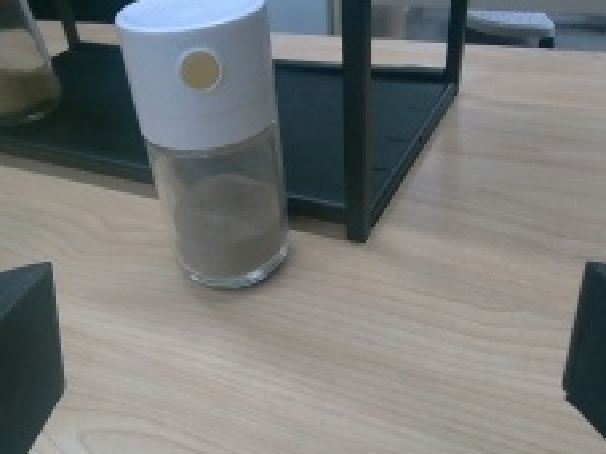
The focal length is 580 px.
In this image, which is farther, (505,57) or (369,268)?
(505,57)

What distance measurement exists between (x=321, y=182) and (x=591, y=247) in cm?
14.6

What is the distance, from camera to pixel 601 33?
223.7 cm

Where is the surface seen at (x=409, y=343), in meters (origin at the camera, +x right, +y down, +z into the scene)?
(0.047, 0.052, 0.262)

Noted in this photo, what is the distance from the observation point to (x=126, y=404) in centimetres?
23.9

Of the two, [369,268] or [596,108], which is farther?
[596,108]

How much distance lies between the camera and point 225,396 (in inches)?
9.50

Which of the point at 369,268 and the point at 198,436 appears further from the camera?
the point at 369,268

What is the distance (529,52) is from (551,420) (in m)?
0.391

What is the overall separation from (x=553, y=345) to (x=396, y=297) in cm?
7.1

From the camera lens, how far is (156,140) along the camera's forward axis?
0.238 metres

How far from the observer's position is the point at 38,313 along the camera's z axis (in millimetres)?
84

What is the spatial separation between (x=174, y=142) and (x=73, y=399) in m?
0.118

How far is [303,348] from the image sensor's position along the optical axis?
10.34 inches

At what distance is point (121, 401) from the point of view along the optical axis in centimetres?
24.0

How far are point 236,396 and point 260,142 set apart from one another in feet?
0.348

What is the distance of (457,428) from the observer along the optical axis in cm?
22.4

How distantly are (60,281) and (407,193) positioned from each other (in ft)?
0.677

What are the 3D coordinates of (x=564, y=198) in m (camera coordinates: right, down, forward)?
(0.147, -0.015, 0.338)

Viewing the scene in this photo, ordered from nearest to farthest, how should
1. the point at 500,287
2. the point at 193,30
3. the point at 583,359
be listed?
the point at 583,359 → the point at 193,30 → the point at 500,287

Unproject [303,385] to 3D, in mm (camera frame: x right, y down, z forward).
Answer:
(0, 67, 245)

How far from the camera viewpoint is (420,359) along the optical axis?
253 millimetres

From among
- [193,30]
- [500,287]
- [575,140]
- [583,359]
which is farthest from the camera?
[575,140]
